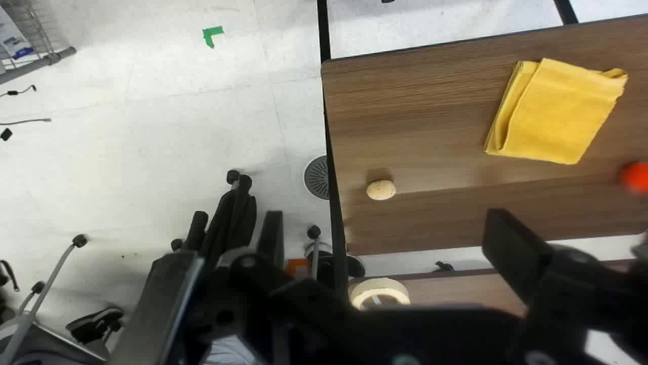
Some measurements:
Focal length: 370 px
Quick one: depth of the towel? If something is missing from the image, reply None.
25.6in
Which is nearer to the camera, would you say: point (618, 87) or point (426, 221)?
point (618, 87)
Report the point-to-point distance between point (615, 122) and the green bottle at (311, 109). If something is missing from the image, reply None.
None
